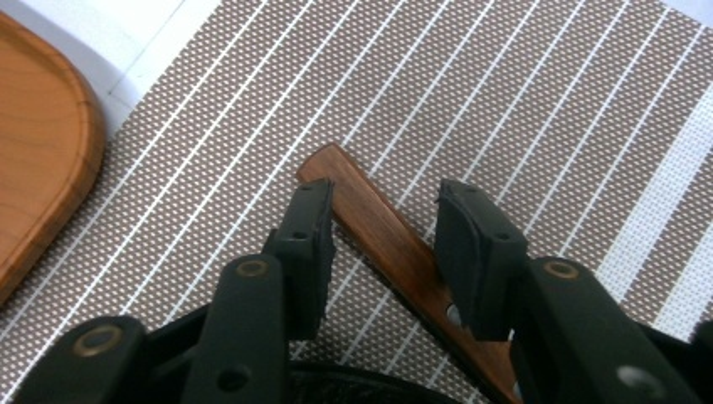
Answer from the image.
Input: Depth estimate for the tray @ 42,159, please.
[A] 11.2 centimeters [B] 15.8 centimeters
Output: A
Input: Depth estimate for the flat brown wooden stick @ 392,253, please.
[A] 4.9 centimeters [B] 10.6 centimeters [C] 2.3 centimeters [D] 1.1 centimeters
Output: B
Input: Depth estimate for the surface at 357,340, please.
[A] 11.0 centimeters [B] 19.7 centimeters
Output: A
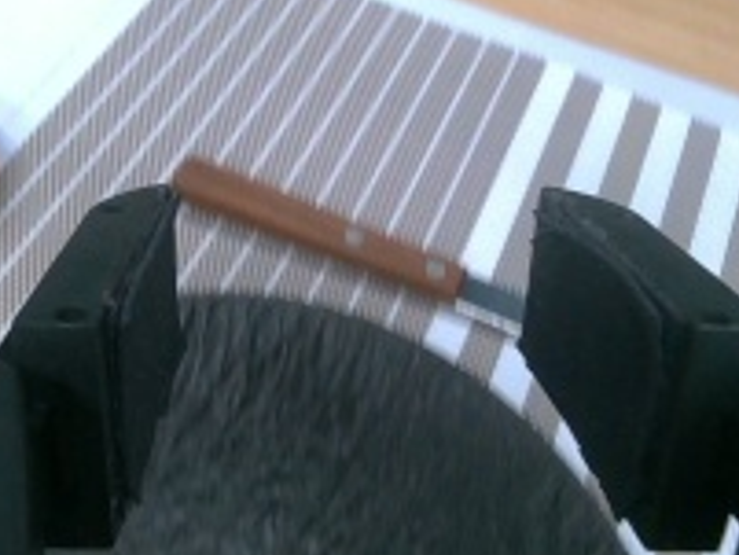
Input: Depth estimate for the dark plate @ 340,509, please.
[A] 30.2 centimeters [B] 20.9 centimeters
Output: B
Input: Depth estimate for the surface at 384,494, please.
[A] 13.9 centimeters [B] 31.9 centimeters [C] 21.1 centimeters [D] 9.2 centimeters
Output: C
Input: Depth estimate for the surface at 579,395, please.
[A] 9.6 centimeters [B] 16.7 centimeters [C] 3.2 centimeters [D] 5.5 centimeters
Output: A
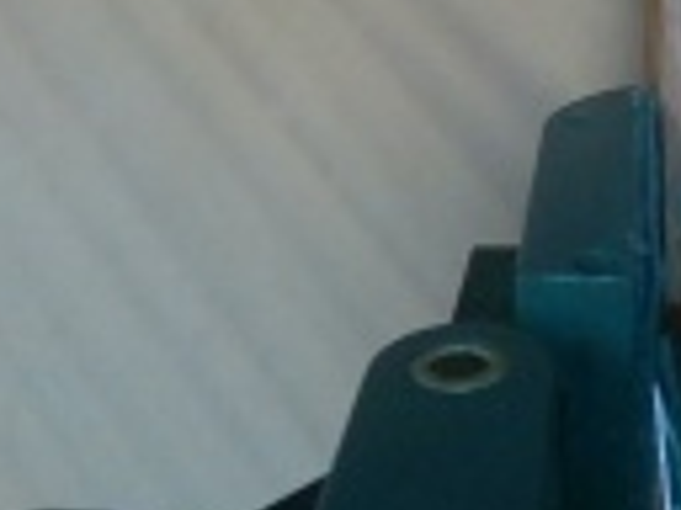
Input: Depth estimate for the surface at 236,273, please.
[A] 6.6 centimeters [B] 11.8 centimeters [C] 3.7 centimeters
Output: B
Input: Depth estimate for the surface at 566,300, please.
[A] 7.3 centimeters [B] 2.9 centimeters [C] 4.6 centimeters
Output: A
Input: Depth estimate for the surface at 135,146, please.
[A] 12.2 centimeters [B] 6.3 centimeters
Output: A
